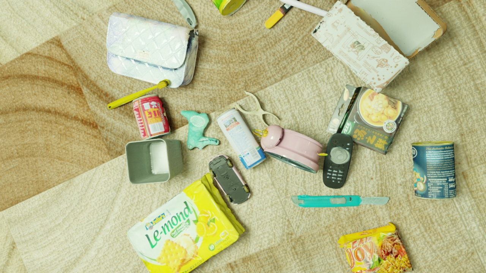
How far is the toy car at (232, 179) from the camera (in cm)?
78.2
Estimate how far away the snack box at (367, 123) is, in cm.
73.0
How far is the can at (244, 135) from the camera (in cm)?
76.5
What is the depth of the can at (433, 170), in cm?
69.8
